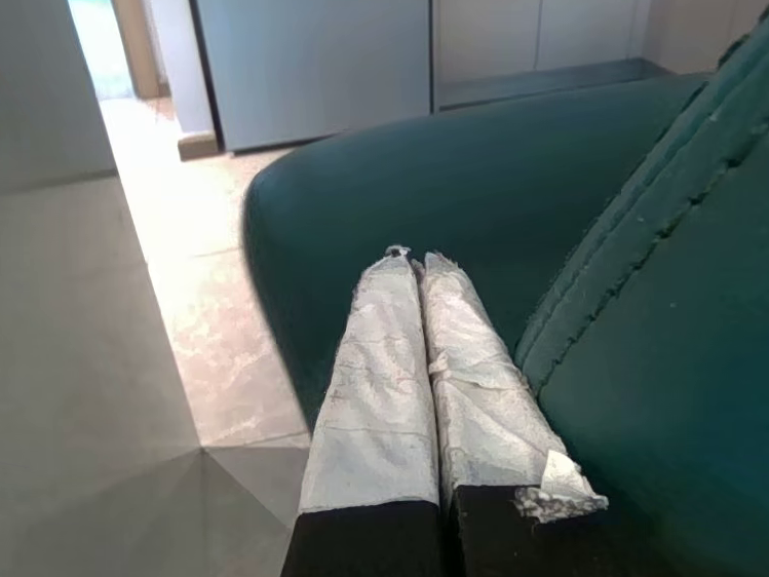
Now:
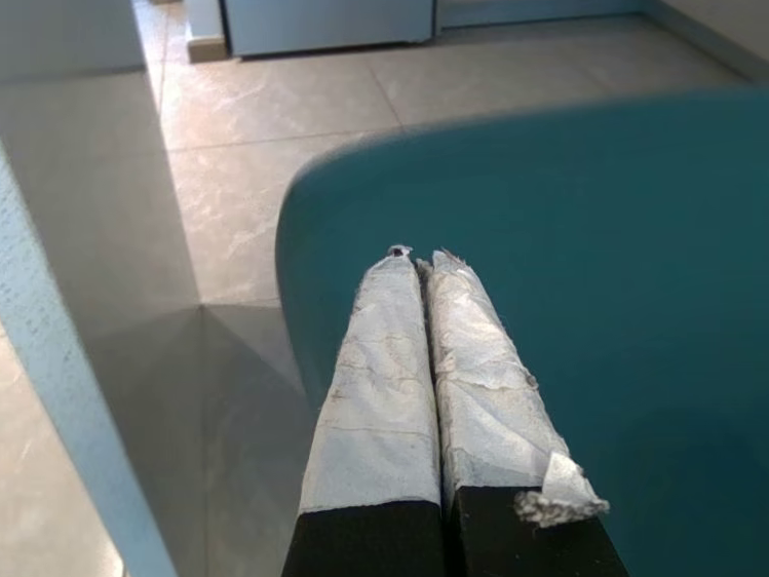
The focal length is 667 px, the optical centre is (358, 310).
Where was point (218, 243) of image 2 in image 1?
[217, 370]
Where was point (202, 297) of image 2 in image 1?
[202, 438]
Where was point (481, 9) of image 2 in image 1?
[479, 85]
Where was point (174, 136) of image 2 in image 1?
[164, 244]
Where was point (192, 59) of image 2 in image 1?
[183, 156]
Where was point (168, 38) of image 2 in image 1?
[158, 136]
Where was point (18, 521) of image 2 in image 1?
out of view
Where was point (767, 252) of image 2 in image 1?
out of view
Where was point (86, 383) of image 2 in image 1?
out of view
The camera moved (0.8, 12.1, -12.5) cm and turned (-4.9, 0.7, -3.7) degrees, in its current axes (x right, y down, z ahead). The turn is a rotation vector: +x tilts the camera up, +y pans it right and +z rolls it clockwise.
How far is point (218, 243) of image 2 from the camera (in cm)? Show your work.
Same point in image 1: (217, 370)
Lens distortion: small
Without the rotation = (217, 370) rotated by (4.9, -0.7, 3.7) degrees = (207, 303)
Parallax in y = 303 - 243 = 60 px
Pixels from centre = 303 - 310 = -7 px
Depth = (focal length · move down - pixels from centre · move ahead) / parallax = (667 · 12.1 - (-7) · (-12.5)) / 60 = (8070.7 - 87.5) / 60 = 7983.2 / 60 = 133.1 cm
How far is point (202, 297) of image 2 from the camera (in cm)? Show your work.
Same point in image 1: (202, 438)
Lens distortion: small
Without the rotation = (202, 438) rotated by (4.9, -0.7, 3.7) degrees = (189, 370)
Parallax in y = 370 - 297 = 73 px
Pixels from centre = 370 - 310 = 60 px
Depth = (focal length · move down - pixels from centre · move ahead) / parallax = (667 · 12.1 - 60 · (-12.5)) / 73 = (8070.7 - (-750)) / 73 = 8820.7 / 73 = 120.8 cm
